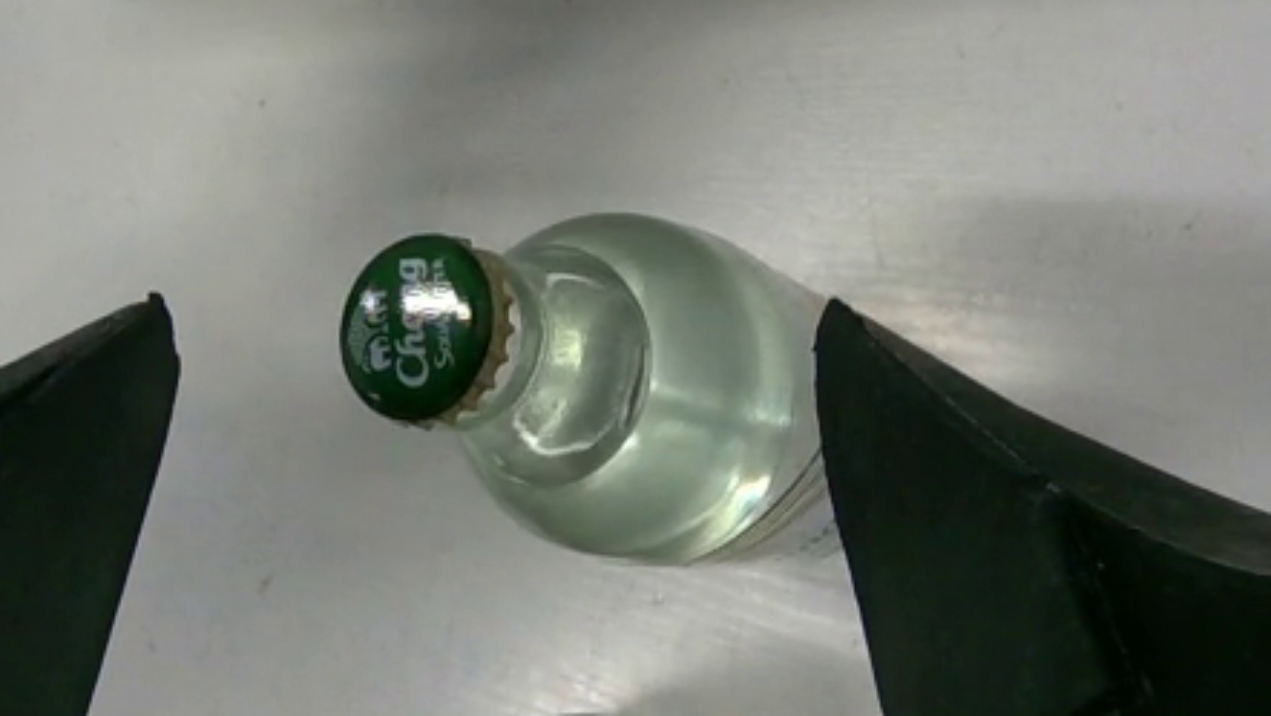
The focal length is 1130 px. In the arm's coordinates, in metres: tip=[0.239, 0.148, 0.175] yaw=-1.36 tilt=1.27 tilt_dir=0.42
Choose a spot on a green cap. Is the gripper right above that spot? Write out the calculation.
Green cap: pixel (421, 317)
Spot straight below the gripper: (536, 350)
Offset right in the picture ≈ -0.012 m
Offset up in the picture ≈ 0.003 m
Picture right, in the arm's axes = (cos(yaw), sin(yaw)) = (cos(-1.36), sin(-1.36)) = (0.209, -0.978)
Picture up, in the arm's axes = (-sin(yaw), cos(yaw)) = (0.978, 0.209)
Move = offset right × picture right + offset up × picture up = -0.012 × (0.209, -0.978) + 0.003 × (0.978, 0.209) = (0.000, 0.012) m
New position = tip + move = (0.239, 0.148) + (0.000, 0.012) = (0.239, 0.160) m
Length of the move = √(0.000² + 0.012²) = 0.012 m
Lined up (within 0.02 m)? 0.012 < 0.02, so yes
